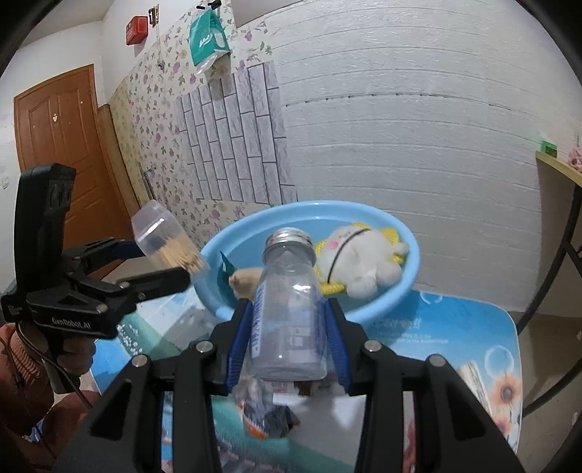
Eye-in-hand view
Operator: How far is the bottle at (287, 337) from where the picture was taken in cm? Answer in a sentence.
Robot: The bottle at (287, 337) sits 9.7 cm from the camera.
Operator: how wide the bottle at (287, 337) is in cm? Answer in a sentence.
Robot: The real width of the bottle at (287, 337) is roughly 3.7 cm.
